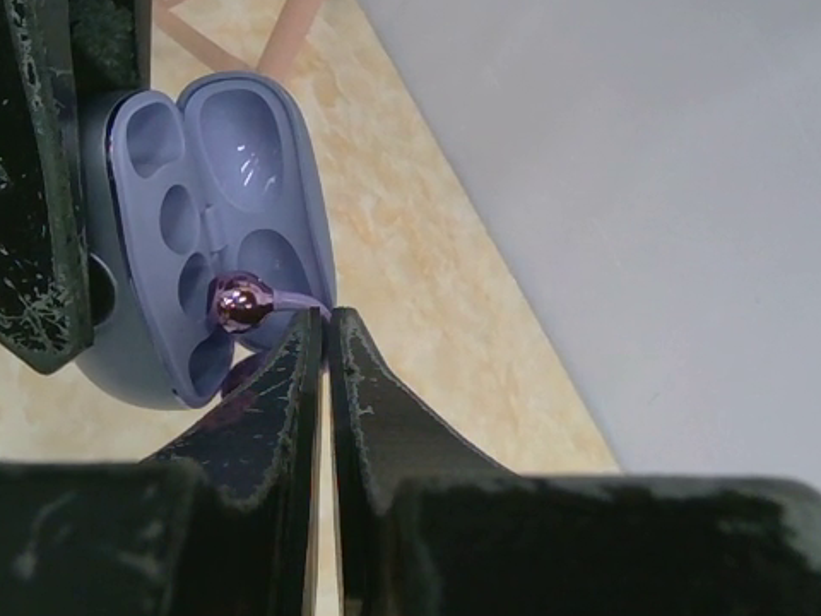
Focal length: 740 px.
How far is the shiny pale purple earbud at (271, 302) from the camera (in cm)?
15.1
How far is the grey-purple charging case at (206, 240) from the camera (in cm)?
14.7
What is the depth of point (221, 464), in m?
0.074
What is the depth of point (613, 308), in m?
0.569
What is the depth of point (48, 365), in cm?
13.2
